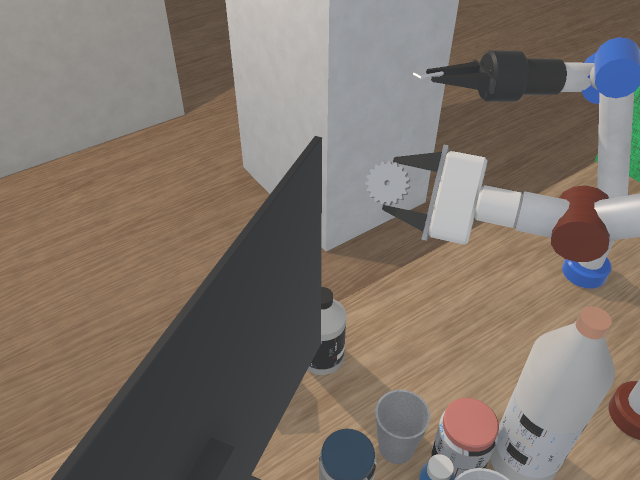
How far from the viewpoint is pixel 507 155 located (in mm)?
2492

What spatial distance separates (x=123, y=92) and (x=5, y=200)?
622mm

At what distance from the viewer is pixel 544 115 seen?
270.5 cm

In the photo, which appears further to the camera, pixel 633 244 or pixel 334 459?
pixel 633 244

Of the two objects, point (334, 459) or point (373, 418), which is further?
point (373, 418)

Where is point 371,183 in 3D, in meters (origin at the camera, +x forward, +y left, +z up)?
(0.754, -0.064, 0.071)

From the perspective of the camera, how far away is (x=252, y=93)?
6.777 feet

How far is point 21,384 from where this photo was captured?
1.715 metres

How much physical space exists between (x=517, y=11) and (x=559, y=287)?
289.1 centimetres

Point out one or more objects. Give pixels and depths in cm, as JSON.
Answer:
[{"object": "bottle", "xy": [555, 398], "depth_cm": 64.7}, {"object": "jar", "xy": [347, 456], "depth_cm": 71.6}]

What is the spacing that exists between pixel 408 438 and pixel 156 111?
85.68 inches

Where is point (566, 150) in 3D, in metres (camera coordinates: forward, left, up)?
(2.518, -1.028, 0.373)

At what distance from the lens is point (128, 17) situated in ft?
7.520

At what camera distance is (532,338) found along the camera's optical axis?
97.0cm

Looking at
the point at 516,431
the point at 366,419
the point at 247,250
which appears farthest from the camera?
the point at 366,419

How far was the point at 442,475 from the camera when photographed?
0.715 meters

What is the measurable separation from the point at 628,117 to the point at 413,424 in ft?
1.699

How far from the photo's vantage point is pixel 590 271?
3.369 feet
